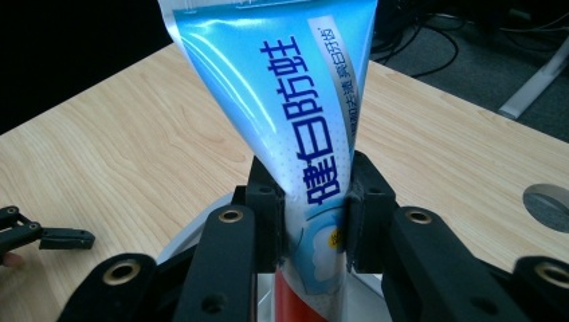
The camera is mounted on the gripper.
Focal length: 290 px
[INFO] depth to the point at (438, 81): 1323 mm
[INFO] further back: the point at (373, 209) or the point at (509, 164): the point at (509, 164)
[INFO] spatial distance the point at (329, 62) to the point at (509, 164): 298 mm
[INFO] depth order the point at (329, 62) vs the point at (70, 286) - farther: the point at (70, 286)
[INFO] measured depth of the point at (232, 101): 79 mm
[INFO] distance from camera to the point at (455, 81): 1311 mm
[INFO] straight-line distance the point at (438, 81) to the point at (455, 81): 74 mm
